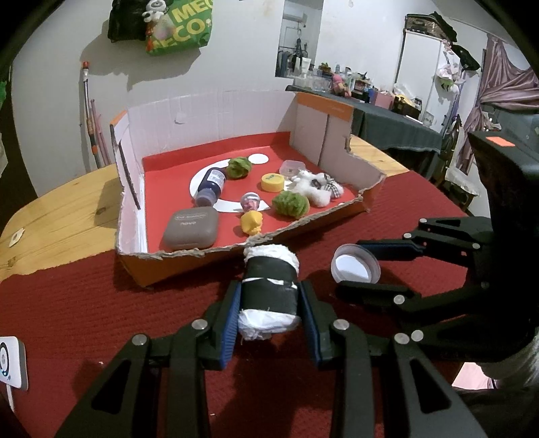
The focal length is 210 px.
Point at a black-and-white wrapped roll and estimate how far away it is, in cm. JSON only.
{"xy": [269, 289], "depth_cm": 10.6}
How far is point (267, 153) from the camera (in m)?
0.33
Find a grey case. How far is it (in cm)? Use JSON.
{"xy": [190, 227], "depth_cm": 16.4}
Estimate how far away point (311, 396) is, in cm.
10.5
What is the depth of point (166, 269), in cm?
13.7
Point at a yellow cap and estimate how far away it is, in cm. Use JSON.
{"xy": [272, 181], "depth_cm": 24.8}
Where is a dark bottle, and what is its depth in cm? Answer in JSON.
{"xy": [211, 185], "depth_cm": 21.0}
